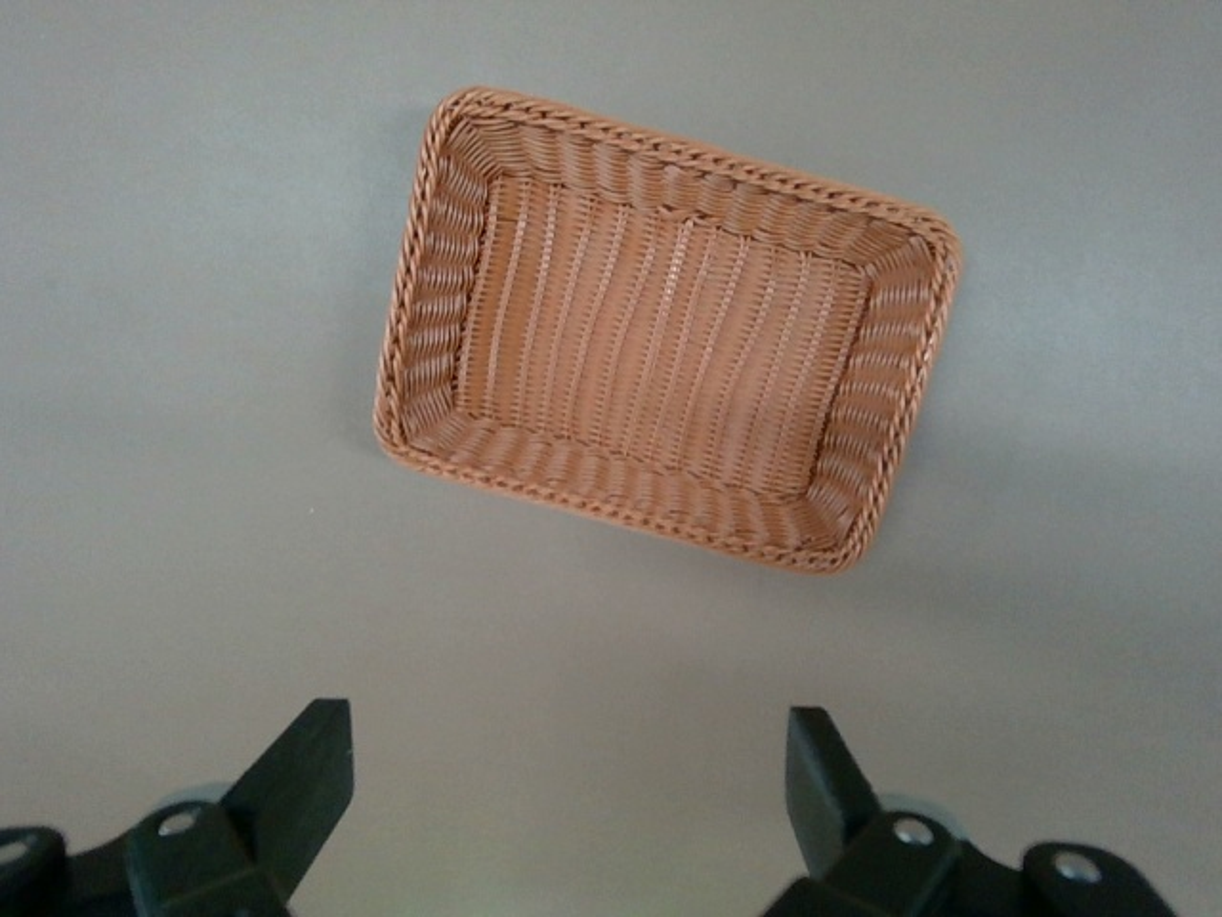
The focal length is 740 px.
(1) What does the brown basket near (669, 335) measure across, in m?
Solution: Approximately 0.342 m
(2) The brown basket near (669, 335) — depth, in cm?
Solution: Approximately 53.1 cm
